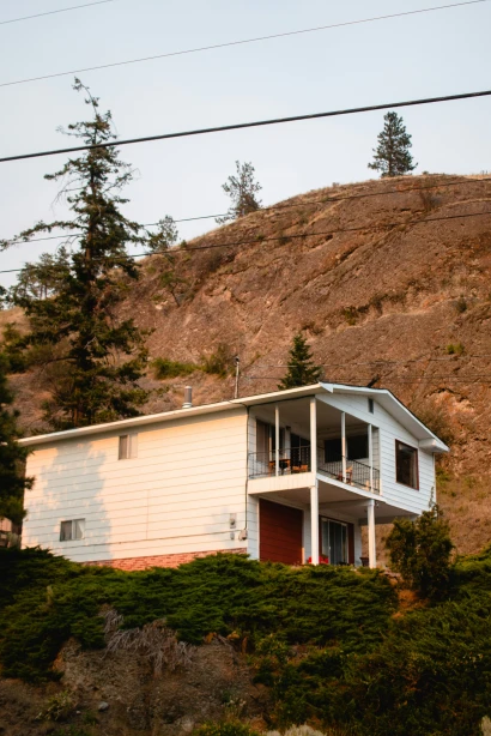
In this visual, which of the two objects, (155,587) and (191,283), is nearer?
(155,587)

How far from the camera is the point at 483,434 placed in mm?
44389

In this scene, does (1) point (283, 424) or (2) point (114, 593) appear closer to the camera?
(2) point (114, 593)

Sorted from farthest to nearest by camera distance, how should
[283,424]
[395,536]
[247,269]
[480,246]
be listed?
[247,269]
[480,246]
[283,424]
[395,536]

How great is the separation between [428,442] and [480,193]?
103 feet

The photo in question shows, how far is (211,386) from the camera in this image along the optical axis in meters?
57.0

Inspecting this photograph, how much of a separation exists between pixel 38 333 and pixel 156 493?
11.5 metres

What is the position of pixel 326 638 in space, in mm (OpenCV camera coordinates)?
(1586, 5294, 20082)

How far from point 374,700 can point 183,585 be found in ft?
20.6

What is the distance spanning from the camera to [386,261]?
5818 cm

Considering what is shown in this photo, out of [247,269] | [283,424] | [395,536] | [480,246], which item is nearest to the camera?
[395,536]

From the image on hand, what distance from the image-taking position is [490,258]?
54.7m

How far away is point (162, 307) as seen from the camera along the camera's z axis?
6854 cm

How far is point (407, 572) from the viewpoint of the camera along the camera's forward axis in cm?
2044

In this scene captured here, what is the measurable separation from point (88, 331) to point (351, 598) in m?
20.4

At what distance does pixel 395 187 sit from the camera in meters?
64.8

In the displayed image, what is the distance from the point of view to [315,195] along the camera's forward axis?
7176cm

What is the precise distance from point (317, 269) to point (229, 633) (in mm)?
42649

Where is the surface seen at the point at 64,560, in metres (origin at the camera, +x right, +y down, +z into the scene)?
(-4.50, 4.77, 25.44)

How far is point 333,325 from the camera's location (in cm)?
5698

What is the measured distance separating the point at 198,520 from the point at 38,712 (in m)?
9.18

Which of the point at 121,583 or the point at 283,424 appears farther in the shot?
the point at 283,424

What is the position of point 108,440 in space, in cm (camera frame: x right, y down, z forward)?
(-408, 215, 3041)
